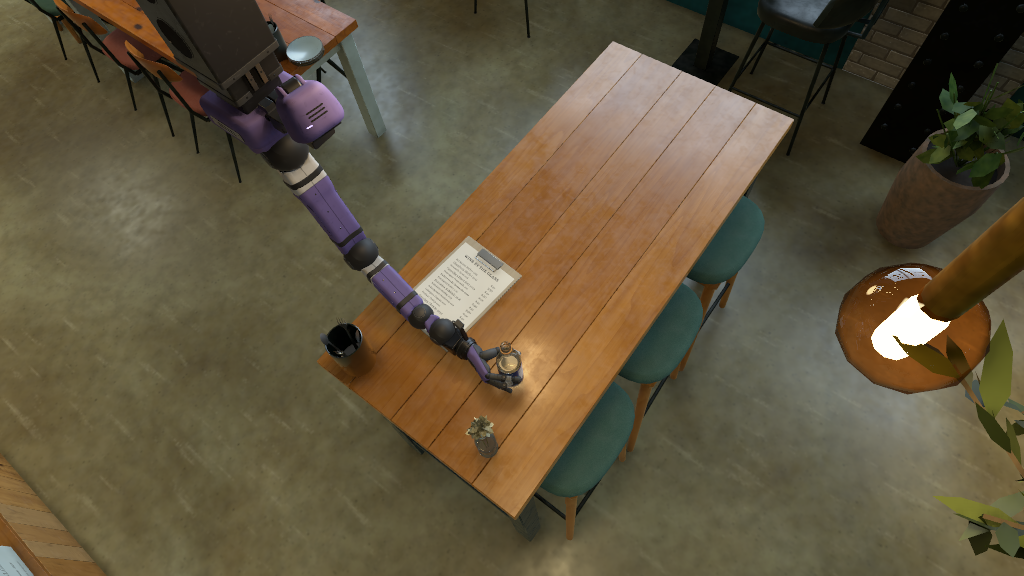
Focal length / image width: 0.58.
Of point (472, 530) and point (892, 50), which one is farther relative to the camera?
point (892, 50)

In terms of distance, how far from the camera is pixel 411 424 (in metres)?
1.669

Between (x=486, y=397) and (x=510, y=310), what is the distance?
275 millimetres

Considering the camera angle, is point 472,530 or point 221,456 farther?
point 221,456

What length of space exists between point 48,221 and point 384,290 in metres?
2.912

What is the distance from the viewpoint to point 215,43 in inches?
44.55

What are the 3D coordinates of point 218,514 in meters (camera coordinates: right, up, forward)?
(-1.267, -0.978, 2.621)

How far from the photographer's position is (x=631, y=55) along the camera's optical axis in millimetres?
2276

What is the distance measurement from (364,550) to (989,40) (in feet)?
11.060

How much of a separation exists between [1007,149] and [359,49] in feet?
12.409

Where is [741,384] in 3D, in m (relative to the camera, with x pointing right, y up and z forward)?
(1.030, -0.433, 2.725)

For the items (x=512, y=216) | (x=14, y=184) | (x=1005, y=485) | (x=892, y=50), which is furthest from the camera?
(x=14, y=184)

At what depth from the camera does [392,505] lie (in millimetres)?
2586

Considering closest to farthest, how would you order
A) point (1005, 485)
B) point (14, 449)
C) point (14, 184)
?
point (1005, 485)
point (14, 449)
point (14, 184)

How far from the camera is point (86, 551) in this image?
258.8 cm

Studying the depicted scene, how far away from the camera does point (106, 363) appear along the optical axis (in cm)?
300.4

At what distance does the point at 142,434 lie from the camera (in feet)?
9.241

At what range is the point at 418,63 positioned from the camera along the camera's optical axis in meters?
3.849

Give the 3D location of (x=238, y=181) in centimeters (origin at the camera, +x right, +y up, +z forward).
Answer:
(-157.5, 61.3, 349.6)

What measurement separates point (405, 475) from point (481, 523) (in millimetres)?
392

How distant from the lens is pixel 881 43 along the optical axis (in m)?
3.318

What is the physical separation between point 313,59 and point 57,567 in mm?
2309

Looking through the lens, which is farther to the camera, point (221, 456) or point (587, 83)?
point (221, 456)
